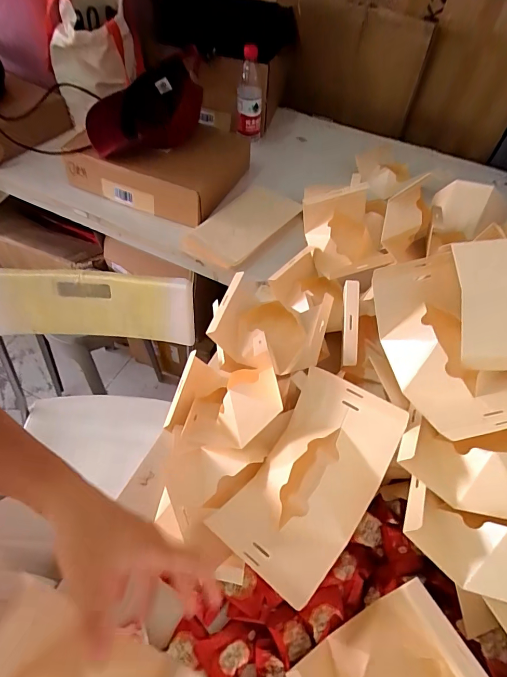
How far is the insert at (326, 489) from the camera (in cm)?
41.5
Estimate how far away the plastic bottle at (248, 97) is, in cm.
96.6
